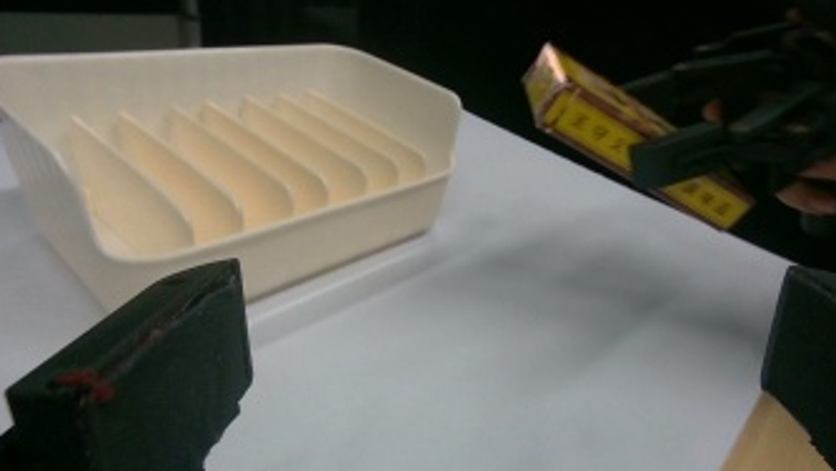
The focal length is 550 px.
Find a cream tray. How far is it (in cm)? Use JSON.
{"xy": [304, 231], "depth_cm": 28.5}
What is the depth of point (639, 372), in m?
0.310
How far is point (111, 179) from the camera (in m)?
0.281
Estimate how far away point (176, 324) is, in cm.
6.9
